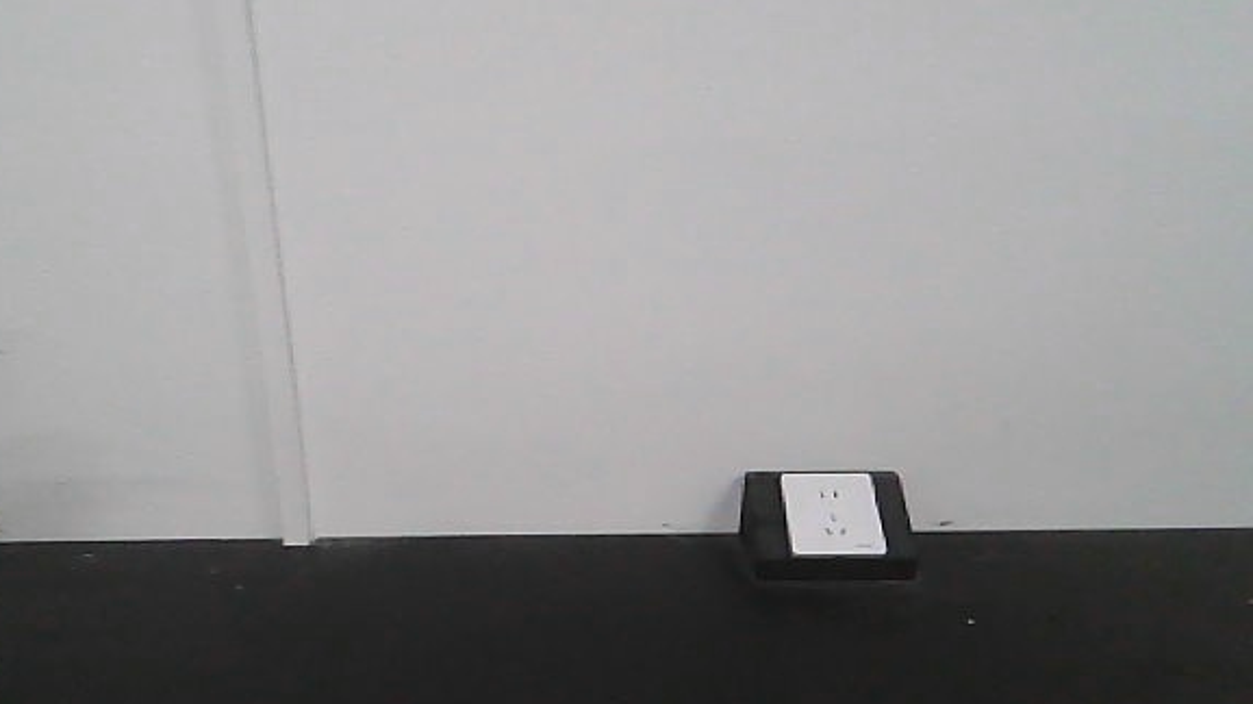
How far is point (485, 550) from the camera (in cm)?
104.1
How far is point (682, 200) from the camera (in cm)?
91.9
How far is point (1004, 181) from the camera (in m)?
0.93
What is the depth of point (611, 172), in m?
0.91
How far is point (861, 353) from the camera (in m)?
0.98
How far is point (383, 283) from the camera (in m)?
0.95
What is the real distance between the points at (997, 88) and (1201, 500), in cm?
46.5
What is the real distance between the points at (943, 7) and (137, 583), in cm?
86.6
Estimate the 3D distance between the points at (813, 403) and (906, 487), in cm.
13.5
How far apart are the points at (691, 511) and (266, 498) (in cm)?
41.5
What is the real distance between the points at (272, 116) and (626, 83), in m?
0.29
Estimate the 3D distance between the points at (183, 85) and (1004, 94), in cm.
68.4
